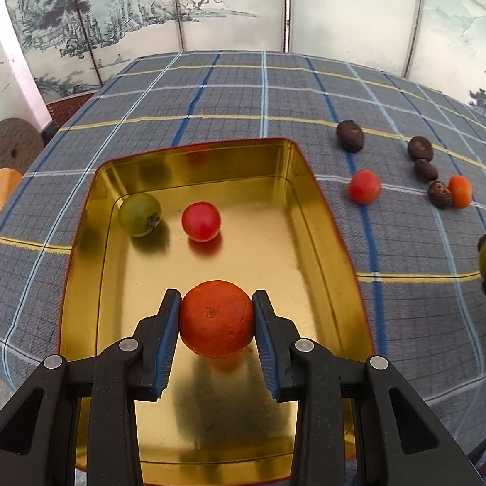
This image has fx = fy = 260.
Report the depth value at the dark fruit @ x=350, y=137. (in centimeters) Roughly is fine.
25 centimeters.
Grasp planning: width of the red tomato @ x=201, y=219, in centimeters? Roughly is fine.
3 centimeters.
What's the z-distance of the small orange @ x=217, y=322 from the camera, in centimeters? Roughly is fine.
10 centimeters.
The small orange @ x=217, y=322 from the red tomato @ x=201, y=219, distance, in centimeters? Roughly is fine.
10 centimeters.
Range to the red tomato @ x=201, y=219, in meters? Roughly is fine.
0.19 meters.
